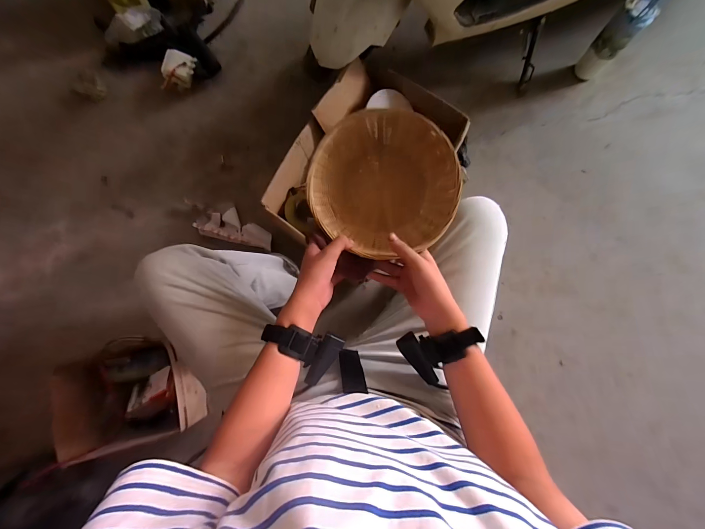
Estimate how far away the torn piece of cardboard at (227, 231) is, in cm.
98.6
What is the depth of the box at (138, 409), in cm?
81.5
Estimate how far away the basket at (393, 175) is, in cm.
45.7
